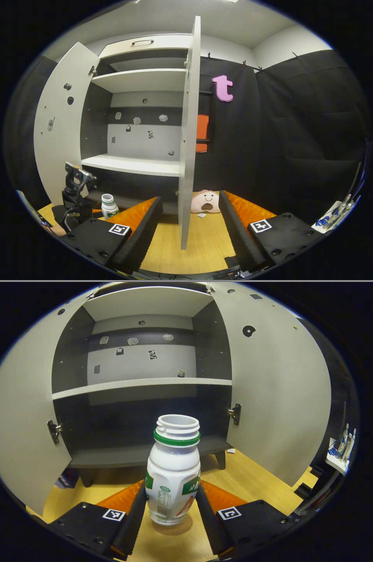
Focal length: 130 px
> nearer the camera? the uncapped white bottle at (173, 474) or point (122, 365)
The uncapped white bottle at (173, 474)
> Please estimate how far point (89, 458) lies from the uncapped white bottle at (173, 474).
28.1 cm
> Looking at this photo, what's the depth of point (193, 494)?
10.9 cm
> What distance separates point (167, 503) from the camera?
9.9 cm
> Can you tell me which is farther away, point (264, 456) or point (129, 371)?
Point (129, 371)
